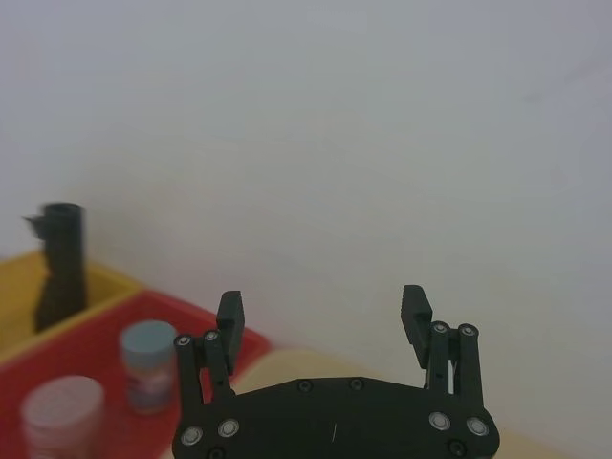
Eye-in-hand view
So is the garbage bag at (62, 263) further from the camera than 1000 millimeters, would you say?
no
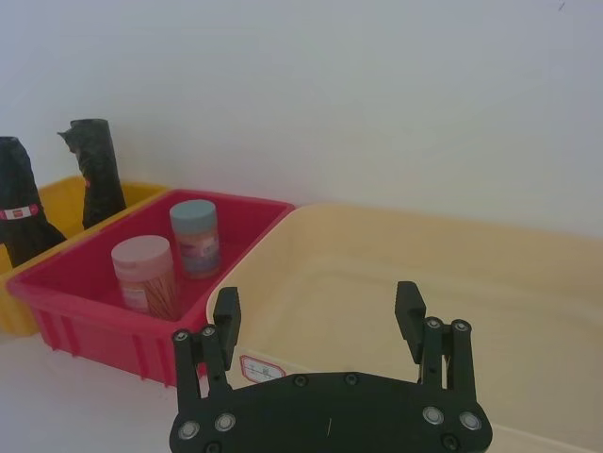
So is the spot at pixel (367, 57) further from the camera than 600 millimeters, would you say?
no
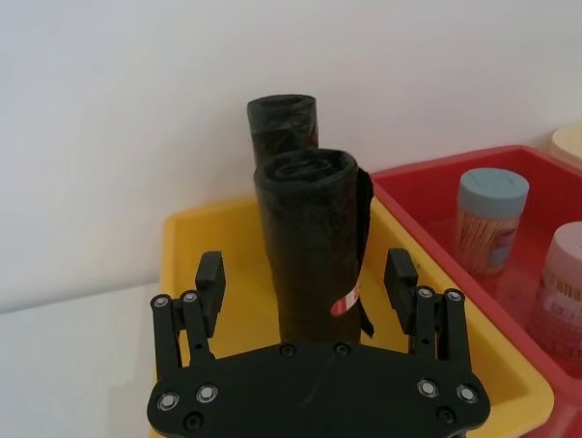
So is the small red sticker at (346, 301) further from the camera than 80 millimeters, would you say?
yes
